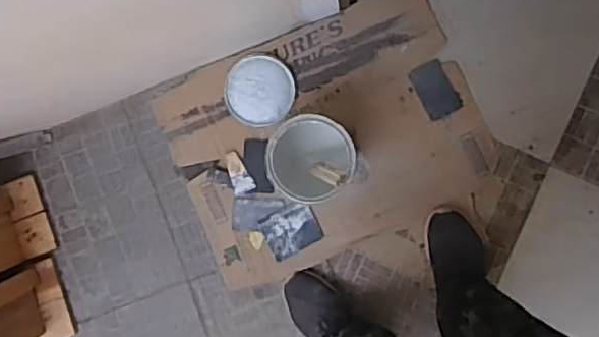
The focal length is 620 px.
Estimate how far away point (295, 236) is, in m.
1.41
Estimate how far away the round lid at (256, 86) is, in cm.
142.8
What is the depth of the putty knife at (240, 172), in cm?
142.0
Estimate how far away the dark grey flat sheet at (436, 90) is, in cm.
131.4
